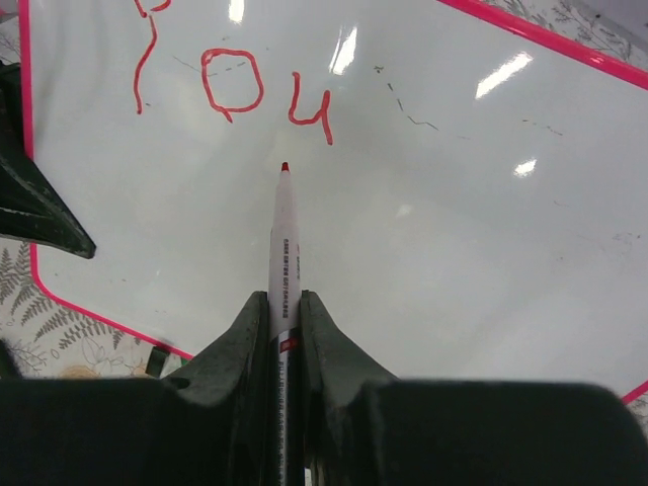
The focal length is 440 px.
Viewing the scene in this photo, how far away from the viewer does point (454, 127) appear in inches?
8.72

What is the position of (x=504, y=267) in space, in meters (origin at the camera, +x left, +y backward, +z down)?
(-0.103, -0.260, 0.014)

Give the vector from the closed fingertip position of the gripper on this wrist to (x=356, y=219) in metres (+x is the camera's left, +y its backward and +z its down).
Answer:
(-0.032, -0.108, -0.034)

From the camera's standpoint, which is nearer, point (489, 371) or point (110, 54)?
point (110, 54)

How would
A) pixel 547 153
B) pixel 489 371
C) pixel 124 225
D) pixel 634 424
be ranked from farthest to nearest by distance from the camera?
pixel 489 371 → pixel 124 225 → pixel 547 153 → pixel 634 424

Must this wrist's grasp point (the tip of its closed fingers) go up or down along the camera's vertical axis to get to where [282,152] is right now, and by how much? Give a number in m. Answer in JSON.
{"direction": "up", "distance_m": 0.070}

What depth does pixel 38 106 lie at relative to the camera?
9.66 inches

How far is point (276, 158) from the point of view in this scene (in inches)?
9.55

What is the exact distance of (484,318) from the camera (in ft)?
0.925

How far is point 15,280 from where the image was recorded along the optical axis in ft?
1.159

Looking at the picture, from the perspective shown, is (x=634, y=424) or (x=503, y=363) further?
(x=503, y=363)

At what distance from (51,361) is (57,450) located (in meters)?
0.394

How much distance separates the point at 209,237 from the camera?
280 mm

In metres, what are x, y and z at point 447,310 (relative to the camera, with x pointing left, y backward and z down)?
(-0.076, -0.282, 0.042)

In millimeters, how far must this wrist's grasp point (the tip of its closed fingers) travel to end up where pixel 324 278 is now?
135

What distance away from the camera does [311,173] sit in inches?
9.64

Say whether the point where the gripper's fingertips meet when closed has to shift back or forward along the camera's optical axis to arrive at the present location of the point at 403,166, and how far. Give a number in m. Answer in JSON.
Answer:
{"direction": "forward", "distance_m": 0.087}

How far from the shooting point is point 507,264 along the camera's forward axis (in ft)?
0.848

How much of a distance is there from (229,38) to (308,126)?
57 millimetres

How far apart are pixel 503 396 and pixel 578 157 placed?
0.224 m

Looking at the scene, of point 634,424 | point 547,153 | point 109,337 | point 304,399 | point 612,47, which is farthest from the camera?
point 612,47

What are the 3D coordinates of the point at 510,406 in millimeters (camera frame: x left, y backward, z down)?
(-14, -33, 12)

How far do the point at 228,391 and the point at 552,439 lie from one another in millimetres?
48

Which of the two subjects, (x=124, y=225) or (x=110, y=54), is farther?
(x=124, y=225)

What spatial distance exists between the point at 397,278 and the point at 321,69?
131 millimetres

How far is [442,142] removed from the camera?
0.742 feet

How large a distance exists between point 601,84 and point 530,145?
3.7cm
